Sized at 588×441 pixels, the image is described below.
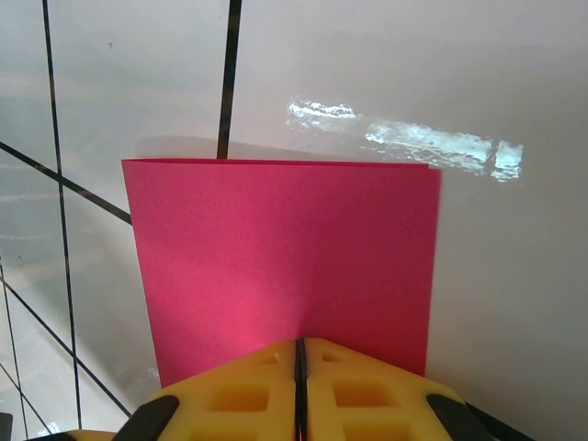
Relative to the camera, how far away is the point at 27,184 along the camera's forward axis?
18.3cm

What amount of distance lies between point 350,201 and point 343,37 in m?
0.032

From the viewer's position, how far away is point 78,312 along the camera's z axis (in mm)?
180

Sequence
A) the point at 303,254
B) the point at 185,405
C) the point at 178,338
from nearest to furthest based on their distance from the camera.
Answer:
the point at 185,405 < the point at 303,254 < the point at 178,338

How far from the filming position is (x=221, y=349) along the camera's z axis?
0.364 ft

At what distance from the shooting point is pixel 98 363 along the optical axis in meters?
0.178

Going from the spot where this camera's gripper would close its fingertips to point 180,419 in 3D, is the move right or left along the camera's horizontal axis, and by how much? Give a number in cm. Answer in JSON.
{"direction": "left", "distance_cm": 2.0}

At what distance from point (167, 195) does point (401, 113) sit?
71mm

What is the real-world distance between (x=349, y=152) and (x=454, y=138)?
21 millimetres

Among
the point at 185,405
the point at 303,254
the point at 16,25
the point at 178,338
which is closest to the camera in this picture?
the point at 185,405

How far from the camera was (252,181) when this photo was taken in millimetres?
87

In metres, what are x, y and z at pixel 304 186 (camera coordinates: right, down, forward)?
(0.002, -0.008, 0.079)

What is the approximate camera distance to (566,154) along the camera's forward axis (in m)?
0.054

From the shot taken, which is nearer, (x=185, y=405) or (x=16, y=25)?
(x=185, y=405)

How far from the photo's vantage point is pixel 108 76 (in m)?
0.120

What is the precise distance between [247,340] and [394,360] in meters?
0.043

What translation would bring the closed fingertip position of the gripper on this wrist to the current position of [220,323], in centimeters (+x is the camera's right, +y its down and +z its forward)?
(-2.4, -0.5, 1.5)

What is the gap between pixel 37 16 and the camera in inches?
5.51

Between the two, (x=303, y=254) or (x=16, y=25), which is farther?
(x=16, y=25)

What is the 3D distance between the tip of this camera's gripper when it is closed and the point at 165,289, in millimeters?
54

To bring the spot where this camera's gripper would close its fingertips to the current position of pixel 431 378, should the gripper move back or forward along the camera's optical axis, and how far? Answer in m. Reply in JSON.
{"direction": "back", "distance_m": 0.018}

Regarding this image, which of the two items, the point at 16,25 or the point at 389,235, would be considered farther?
the point at 16,25

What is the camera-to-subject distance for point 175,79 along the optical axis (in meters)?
0.101

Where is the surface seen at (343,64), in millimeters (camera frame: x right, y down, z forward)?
(10, -32, 72)

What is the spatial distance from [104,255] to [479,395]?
5.57 inches

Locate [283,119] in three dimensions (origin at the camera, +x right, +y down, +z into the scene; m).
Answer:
(-0.002, -0.024, 0.083)
